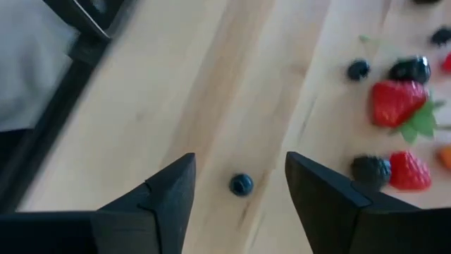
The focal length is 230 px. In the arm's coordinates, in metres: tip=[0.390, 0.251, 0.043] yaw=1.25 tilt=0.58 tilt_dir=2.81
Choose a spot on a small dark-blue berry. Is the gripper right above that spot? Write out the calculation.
Small dark-blue berry: at (242, 183)
Where the gripper would land: (239, 169)
Gap right in the image ≈ 0.002 m
Gap up in the image ≈ -0.009 m
Image right, in the arm's axes = (cos(yaw), sin(yaw)) = (cos(1.25), sin(1.25)) = (0.315, 0.949)
Image up, in the arm's axes = (-sin(yaw), cos(yaw)) = (-0.949, 0.315)
Move = gap right * image right + gap up * image up = 0.002 * (0.315, 0.949) + (-0.009) * (-0.949, 0.315) = (0.009, -0.001) m
New position = tip + move = (0.390, 0.251) + (0.009, -0.001) = (0.399, 0.250) m
Length of the move = sqrt(0.009^2 + (-0.001)^2) = 0.009 m
Lined up (within 0.02 m)? 0.009 < 0.02, so yes
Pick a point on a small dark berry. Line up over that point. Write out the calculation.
Small dark berry: at (359, 69)
Where the gripper would land: (239, 169)
Gap right in the image ≈ 0.088 m
Gap up in the image ≈ 0.071 m
Image right, in the arm's axes = (cos(yaw), sin(yaw)) = (cos(1.25), sin(1.25)) = (0.315, 0.949)
Image up, in the arm's axes = (-sin(yaw), cos(yaw)) = (-0.949, 0.315)
Move = gap right * image right + gap up * image up = 0.088 * (0.315, 0.949) + 0.071 * (-0.949, 0.315) = (-0.040, 0.106) m
New position = tip + move = (0.390, 0.251) + (-0.040, 0.106) = (0.350, 0.357) m
Length of the move = sqrt((-0.040)^2 + 0.106^2) = 0.113 m
Lined up before the move (within 0.02 m)? 0.113 >= 0.02, so no
